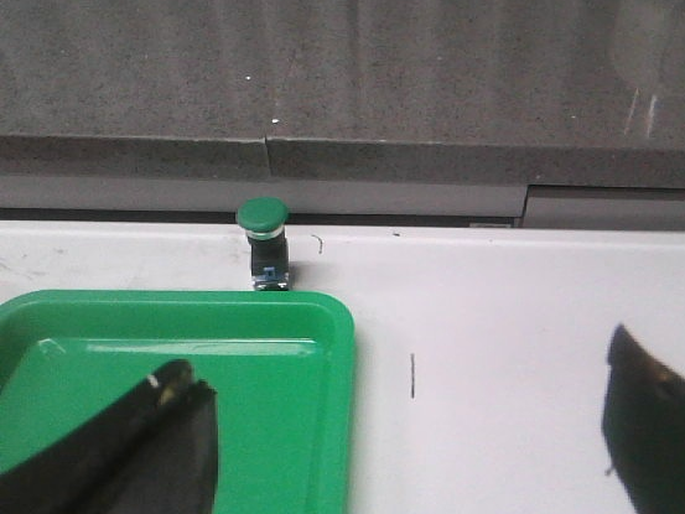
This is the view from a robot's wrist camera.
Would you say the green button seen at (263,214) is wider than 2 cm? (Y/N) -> Y.
